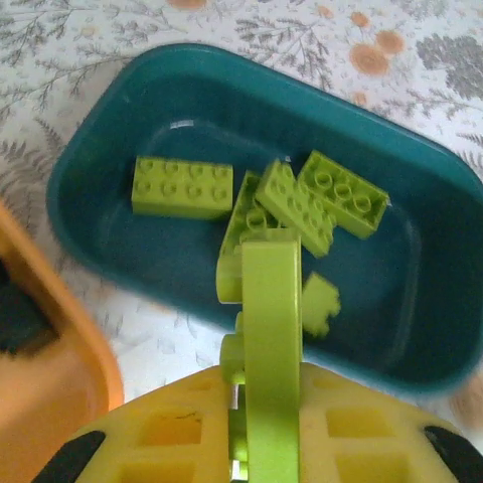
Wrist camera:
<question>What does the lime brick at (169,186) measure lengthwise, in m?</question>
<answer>0.062 metres.</answer>
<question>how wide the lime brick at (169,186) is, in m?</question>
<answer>0.036 metres.</answer>
